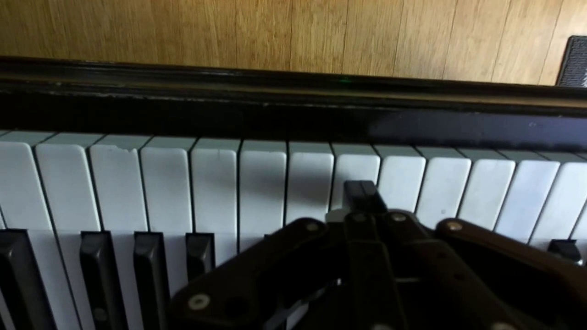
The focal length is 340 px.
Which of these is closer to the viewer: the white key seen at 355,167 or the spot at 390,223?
The spot at 390,223

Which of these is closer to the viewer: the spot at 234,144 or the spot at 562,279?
The spot at 562,279

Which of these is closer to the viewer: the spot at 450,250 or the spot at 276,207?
The spot at 450,250

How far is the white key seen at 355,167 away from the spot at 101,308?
15.5 cm

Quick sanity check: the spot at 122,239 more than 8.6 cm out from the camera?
Yes

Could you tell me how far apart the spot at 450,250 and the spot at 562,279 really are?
2.9 cm

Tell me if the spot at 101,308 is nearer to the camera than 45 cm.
Yes

